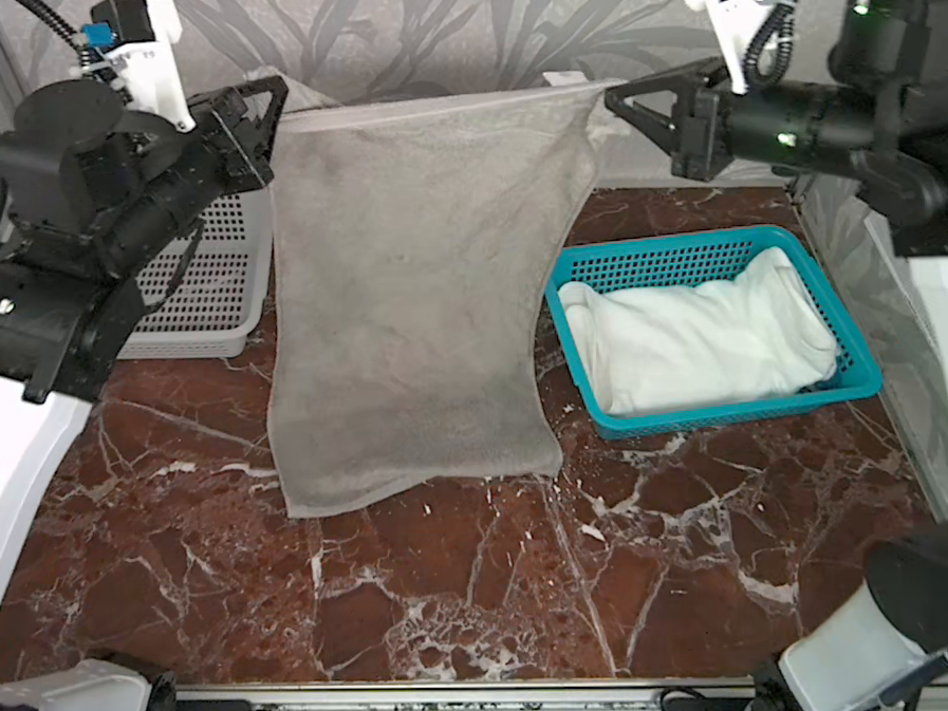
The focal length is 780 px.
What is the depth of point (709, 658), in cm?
81.1
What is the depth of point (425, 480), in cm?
93.3
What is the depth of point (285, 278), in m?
0.796
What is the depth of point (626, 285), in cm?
107.7
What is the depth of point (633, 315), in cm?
104.4
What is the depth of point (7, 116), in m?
1.127
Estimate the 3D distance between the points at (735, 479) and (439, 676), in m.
0.423
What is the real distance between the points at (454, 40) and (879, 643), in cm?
83.6
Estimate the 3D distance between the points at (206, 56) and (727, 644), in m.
0.973
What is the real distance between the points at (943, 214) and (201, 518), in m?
0.787
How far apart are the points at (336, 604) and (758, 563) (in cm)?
47.3
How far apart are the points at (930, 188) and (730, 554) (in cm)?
61.2
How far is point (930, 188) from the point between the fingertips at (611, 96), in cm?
24.3
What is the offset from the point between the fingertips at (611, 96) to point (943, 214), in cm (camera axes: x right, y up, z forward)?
12.4, -10.2, -19.1
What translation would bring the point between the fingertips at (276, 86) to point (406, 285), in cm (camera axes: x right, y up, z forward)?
10.4, -16.6, 30.0
